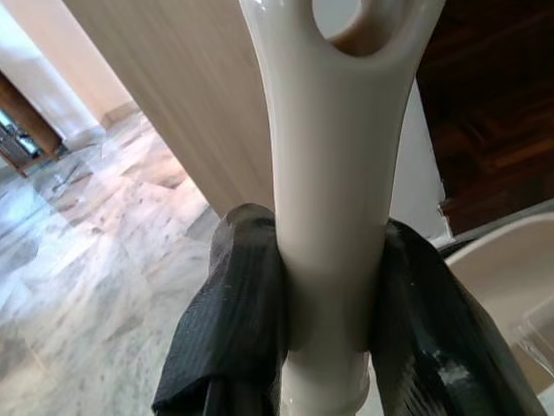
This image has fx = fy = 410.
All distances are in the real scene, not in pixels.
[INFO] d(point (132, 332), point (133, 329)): 0.009 m.
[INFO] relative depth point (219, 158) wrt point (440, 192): 0.396 m.
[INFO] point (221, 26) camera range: 0.960 m.
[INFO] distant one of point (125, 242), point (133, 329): Point (125, 242).
